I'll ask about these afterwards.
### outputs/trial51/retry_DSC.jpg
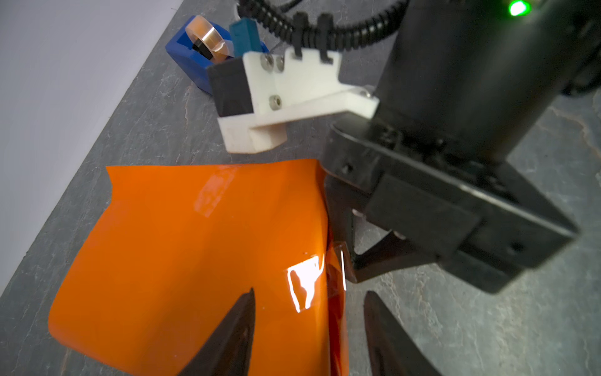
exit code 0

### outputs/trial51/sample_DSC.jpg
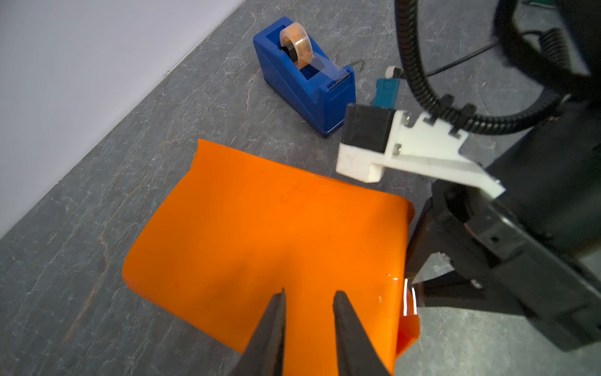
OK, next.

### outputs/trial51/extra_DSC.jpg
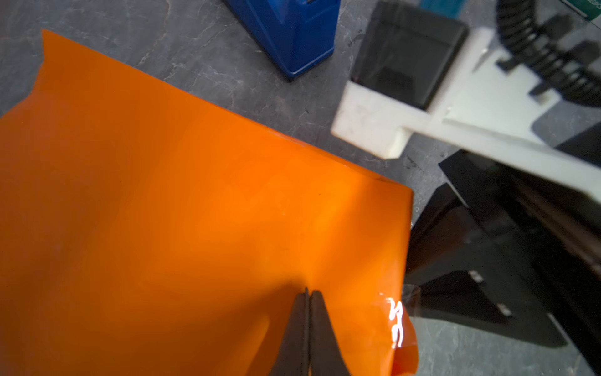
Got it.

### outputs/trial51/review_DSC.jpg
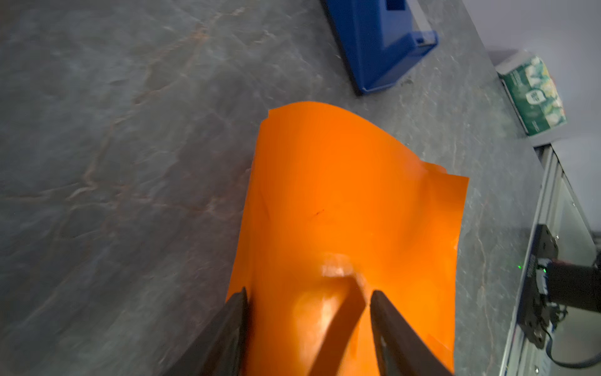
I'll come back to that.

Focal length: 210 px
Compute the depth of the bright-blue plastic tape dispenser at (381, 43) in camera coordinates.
19.2 cm
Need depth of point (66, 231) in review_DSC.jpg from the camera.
11.7 cm
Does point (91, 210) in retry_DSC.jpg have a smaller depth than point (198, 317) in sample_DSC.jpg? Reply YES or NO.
NO
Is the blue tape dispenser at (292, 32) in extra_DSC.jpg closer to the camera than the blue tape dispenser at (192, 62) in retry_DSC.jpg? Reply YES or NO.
YES
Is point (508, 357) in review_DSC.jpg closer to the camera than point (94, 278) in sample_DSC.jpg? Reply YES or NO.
NO
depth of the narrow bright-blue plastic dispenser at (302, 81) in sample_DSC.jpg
25.6 cm
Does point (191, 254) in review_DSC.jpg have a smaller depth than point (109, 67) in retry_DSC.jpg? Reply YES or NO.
YES
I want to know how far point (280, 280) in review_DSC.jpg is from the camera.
8.5 cm
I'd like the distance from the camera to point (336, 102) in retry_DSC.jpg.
8.2 cm
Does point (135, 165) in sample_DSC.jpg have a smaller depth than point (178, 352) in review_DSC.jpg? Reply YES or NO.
NO
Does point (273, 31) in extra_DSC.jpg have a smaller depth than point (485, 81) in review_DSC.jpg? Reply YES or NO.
YES
